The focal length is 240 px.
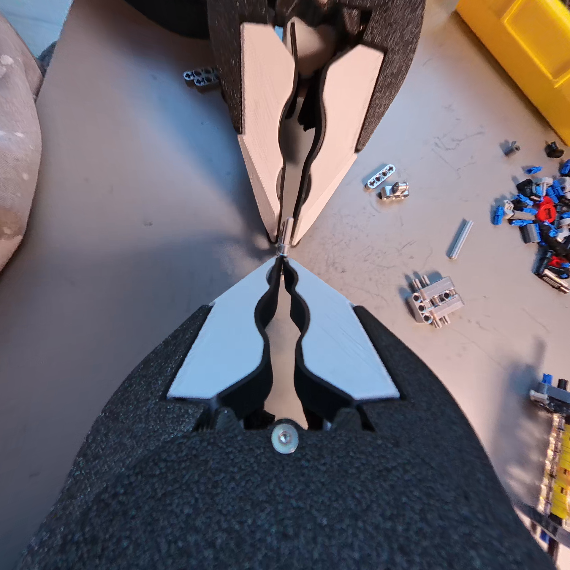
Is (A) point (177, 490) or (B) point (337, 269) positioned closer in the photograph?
(A) point (177, 490)

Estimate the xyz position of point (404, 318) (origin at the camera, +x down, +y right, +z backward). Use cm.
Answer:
(2.5, 9.0, -17.9)

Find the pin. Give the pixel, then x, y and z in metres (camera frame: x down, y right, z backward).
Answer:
(285, 236), at (-0.030, 0.000, -0.145)

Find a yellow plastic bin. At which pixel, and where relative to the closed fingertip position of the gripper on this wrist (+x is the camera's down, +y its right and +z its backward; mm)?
(524,55), offset (-196, 220, -67)

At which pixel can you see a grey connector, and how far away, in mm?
[394,192], 188 mm

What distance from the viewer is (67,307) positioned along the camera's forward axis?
0.149m

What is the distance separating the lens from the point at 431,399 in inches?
2.50

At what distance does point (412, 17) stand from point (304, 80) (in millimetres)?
57

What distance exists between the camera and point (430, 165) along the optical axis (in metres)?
0.209

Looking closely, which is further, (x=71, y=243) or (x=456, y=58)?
(x=456, y=58)

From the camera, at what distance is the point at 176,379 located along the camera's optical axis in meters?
0.068

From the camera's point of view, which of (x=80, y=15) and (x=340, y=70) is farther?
(x=80, y=15)

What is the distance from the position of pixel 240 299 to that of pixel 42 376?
138 mm

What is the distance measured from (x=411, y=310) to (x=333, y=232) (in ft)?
0.274

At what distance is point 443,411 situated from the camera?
0.199ft

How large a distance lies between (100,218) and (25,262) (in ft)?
0.166

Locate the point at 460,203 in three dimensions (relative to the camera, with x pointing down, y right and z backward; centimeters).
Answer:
(-7.0, 15.1, -20.6)

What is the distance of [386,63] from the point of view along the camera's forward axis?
0.364 feet

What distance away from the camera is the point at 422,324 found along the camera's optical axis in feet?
0.591

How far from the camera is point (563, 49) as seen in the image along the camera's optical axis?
19.7 cm
